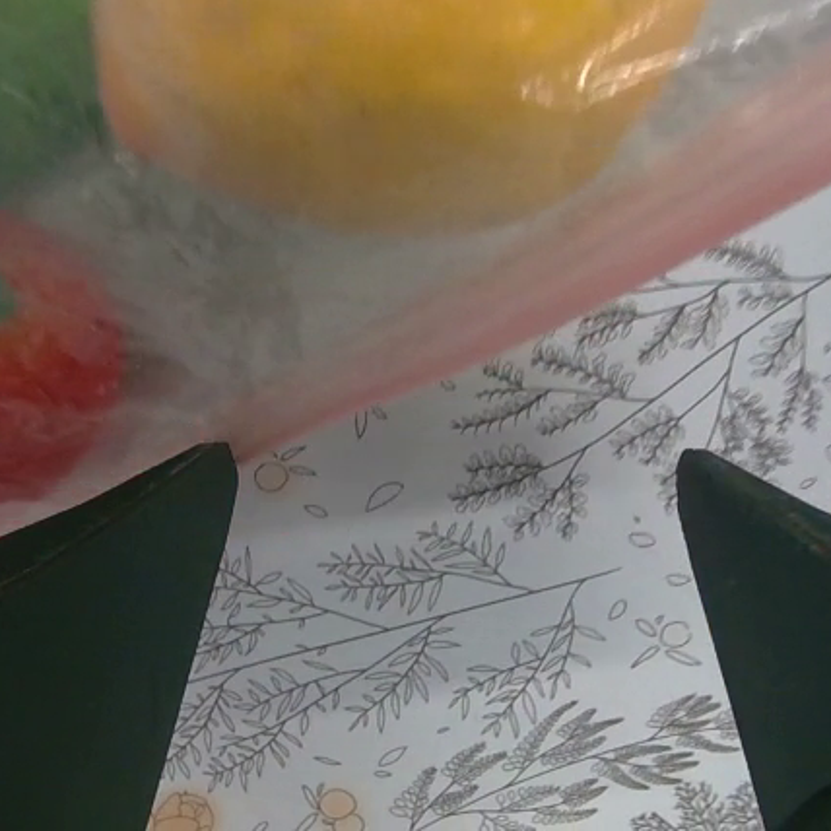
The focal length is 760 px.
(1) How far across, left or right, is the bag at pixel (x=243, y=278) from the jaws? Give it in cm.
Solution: 5.1 cm left
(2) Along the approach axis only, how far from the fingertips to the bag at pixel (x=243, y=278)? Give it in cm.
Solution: 5.3 cm
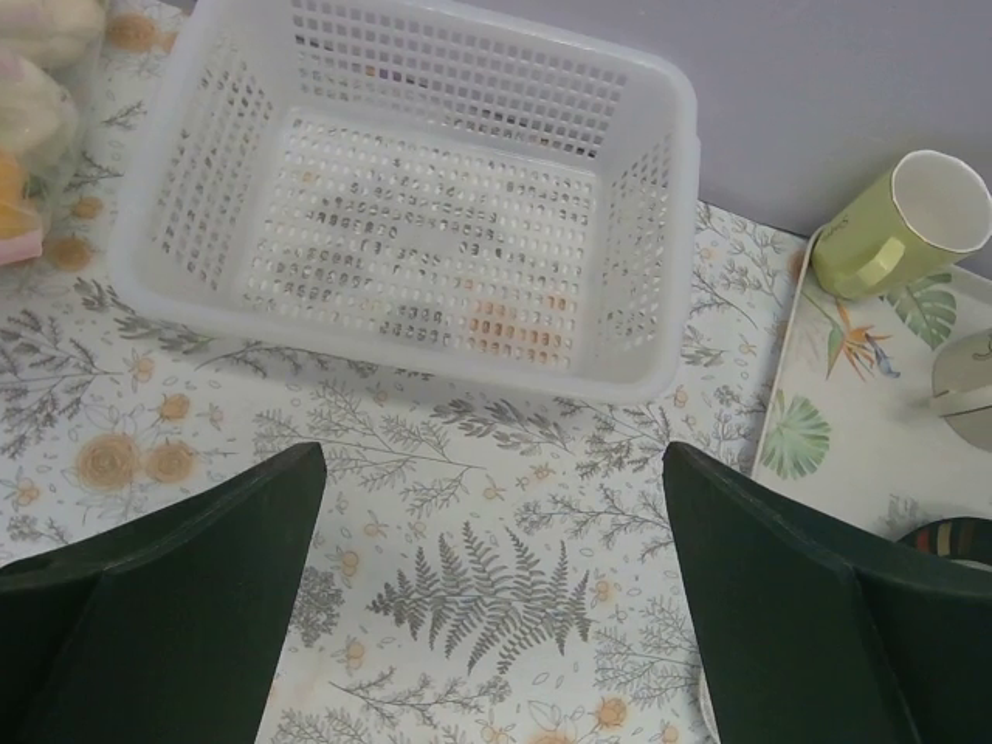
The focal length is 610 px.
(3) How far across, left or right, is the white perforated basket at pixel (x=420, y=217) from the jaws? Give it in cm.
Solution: 6.2 cm left
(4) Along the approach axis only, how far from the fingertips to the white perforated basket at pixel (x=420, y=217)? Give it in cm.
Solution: 33.8 cm
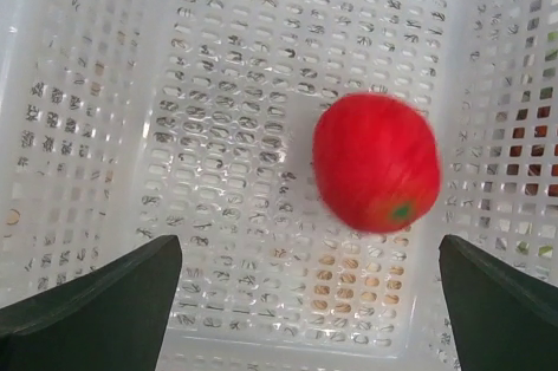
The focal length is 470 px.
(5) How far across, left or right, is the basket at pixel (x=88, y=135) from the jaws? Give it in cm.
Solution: 11.2 cm left
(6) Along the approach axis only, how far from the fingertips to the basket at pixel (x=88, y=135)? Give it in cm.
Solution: 8.8 cm
